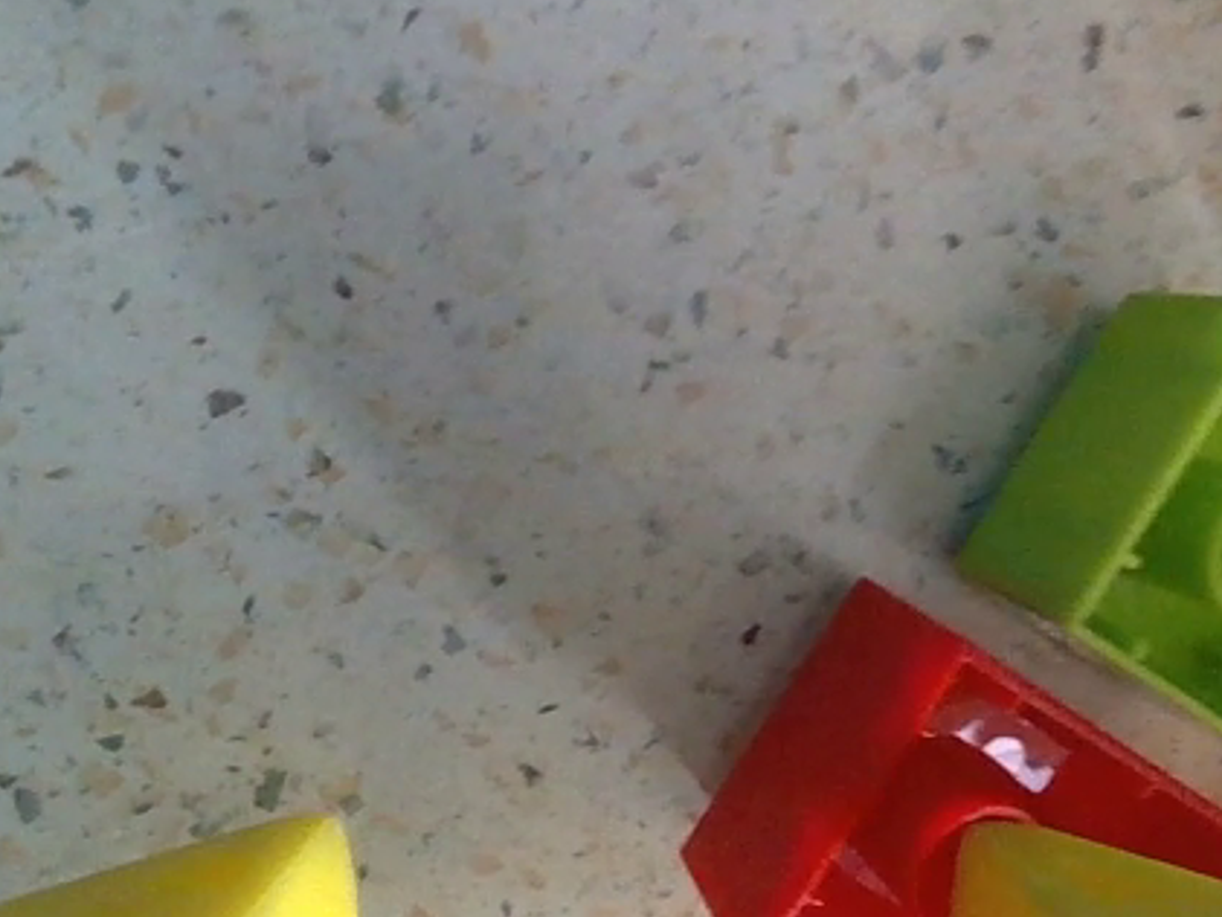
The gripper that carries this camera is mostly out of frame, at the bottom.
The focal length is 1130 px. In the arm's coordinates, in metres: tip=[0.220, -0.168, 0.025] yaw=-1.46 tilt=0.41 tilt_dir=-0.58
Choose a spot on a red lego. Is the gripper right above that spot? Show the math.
Red lego: pixel (904, 738)
Going straight down, the gripper lands at: (606, 793)
Gap right in the image: about 0.019 m
Gap up in the image: about 0.013 m
Image right, in the arm's axes = (cos(yaw), sin(yaw)) = (cos(-1.46), sin(-1.46)) = (0.111, -0.994)
Image up, in the arm's axes = (-sin(yaw), cos(yaw)) = (0.994, 0.111)
Move = gap right * image right + gap up * image up = 0.019 * (0.111, -0.994) + 0.013 * (0.994, 0.111) = (0.015, -0.017) m
Goal = tip + move = (0.220, -0.168) + (0.015, -0.017) = (0.235, -0.185) m
Distance to move = sqrt(0.015^2 + (-0.017)^2) = 0.023 m
Lined up (within 0.02 m)? 0.023 >= 0.02, so no
